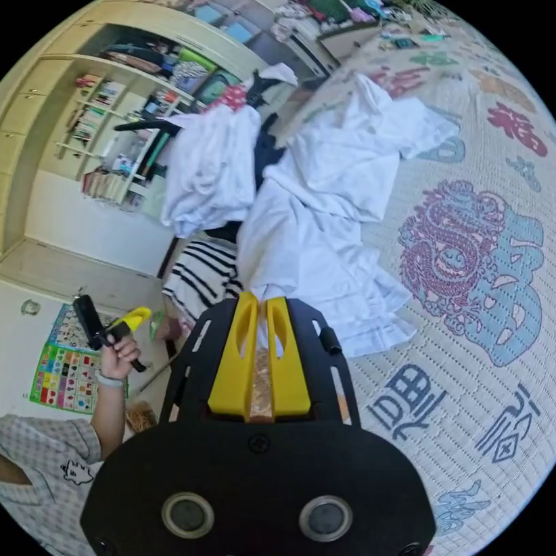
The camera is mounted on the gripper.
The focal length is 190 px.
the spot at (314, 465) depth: 35 mm
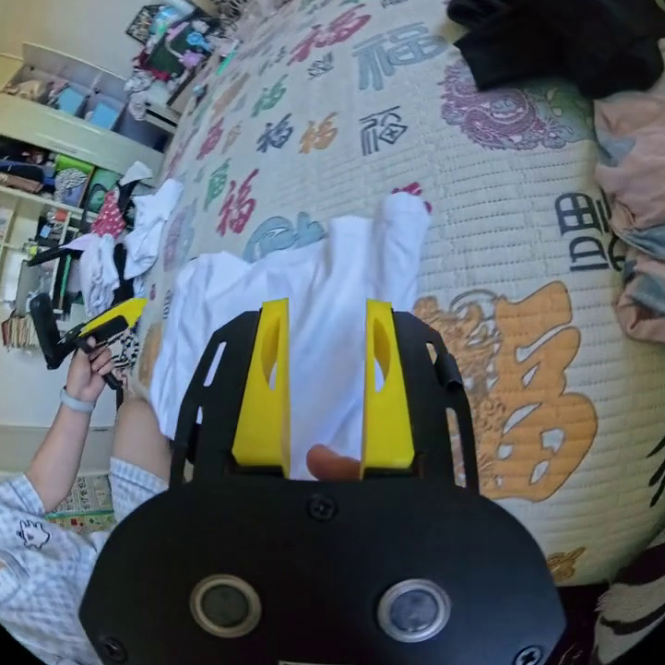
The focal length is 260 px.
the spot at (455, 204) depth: 199 mm
